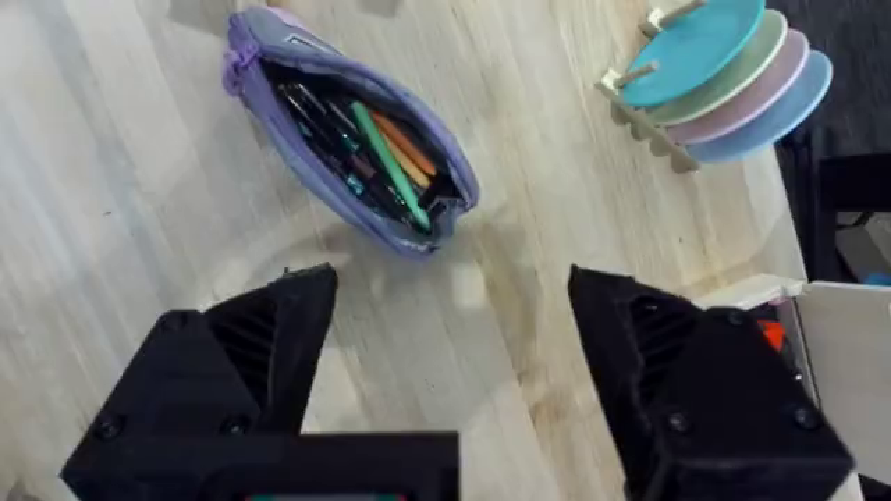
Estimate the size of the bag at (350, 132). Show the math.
Real size ~ 20.3 cm
Edge pixels: (230, 31), (455, 222)
Size in the image = sqrt((455 - 230)**2 + (222 - 31)**2) = 295 px
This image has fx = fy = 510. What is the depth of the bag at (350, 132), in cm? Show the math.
Depth = focal length * real size / size in the image = 510 * 20.3 / 295 = 35.1 cm
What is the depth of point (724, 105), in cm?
36.7
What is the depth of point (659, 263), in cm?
48.1
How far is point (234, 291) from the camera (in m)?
0.414
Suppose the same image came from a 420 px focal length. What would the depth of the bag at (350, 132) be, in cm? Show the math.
Depth = focal length * real size / size in the image = 420 * 20.3 / 295 = 28.9 cm
